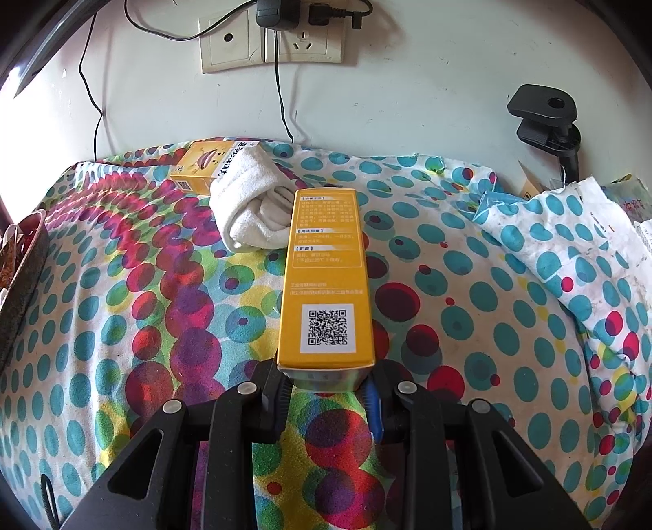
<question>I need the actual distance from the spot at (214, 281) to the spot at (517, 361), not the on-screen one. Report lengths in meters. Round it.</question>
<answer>About 0.21 meters.</answer>
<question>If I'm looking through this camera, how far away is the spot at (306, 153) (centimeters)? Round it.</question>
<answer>About 26 centimeters.</answer>
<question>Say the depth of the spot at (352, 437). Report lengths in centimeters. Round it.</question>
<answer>About 10 centimeters.</answer>
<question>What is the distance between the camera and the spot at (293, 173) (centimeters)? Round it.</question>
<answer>About 22 centimeters.</answer>
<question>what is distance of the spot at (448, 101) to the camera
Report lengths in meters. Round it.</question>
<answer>About 0.20 meters.</answer>
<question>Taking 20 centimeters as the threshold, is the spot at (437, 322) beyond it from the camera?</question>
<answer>Nope.</answer>
